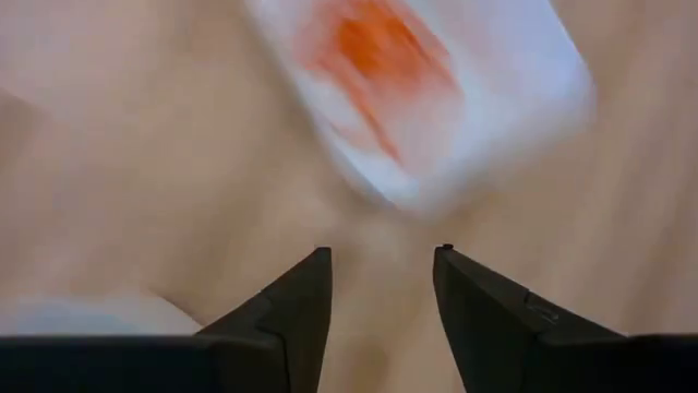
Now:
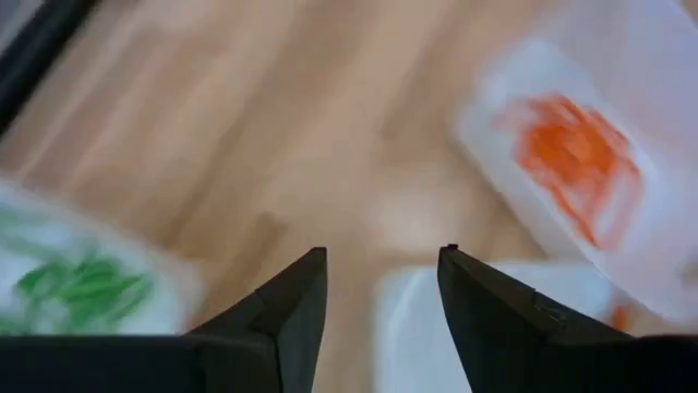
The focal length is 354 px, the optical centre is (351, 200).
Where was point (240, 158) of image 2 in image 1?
out of view
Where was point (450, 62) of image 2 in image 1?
out of view
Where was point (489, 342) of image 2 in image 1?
on the gripper
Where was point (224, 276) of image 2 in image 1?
out of view
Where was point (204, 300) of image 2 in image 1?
out of view
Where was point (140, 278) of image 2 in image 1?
out of view
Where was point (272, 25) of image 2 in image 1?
out of view
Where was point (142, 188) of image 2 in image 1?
out of view
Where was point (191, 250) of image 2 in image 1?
out of view
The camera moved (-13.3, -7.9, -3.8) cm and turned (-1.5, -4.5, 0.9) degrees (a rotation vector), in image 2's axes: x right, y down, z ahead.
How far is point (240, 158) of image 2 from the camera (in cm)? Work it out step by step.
Same point in image 1: out of view, so can't triangulate
Estimated depth ≈ 26.5 cm
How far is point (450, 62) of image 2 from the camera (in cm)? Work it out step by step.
Same point in image 1: out of view, so can't triangulate
Estimated depth ≈ 28.6 cm
